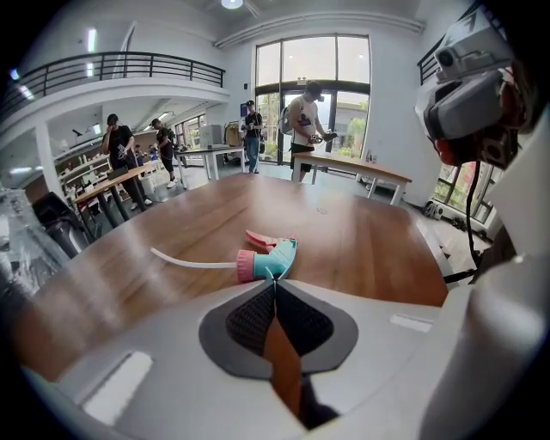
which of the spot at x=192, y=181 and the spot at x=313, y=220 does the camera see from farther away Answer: The spot at x=192, y=181
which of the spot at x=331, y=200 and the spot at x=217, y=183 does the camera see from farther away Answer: The spot at x=217, y=183
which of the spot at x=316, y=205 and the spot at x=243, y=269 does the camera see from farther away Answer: The spot at x=316, y=205
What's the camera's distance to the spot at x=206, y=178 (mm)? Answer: Approx. 3065 mm
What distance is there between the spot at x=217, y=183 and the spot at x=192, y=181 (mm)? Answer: Approx. 3138 mm
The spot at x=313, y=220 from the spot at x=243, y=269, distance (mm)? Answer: Approx. 151 mm
